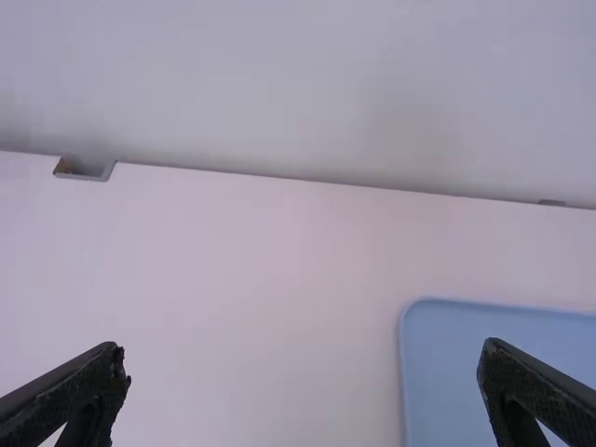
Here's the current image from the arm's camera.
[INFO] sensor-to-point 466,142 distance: 15.8 in
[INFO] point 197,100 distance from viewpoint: 15.2 in
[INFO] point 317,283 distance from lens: 14.5 in
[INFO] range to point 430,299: 14.2 in
